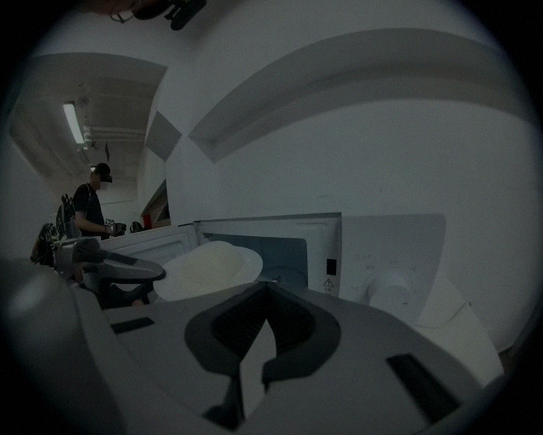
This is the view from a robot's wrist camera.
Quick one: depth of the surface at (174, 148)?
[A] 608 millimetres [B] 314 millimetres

[A] 608 millimetres

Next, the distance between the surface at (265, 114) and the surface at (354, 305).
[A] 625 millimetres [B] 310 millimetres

[A] 625 millimetres

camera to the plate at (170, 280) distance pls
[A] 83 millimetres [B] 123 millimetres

[B] 123 millimetres

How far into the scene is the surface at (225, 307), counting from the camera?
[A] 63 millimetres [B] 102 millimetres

[A] 63 millimetres

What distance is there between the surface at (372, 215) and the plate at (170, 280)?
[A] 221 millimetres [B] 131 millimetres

[A] 221 millimetres

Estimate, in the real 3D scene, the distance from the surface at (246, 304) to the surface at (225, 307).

18 millimetres

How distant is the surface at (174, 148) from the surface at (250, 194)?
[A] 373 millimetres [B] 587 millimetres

[B] 587 millimetres

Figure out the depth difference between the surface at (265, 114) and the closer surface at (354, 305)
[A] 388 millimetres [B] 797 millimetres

[A] 388 millimetres

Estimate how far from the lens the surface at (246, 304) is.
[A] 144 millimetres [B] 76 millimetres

[B] 76 millimetres

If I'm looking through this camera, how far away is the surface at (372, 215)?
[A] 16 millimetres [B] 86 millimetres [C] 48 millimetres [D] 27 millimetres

[B] 86 millimetres

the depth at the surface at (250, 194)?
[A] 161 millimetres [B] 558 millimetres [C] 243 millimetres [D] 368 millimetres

[B] 558 millimetres

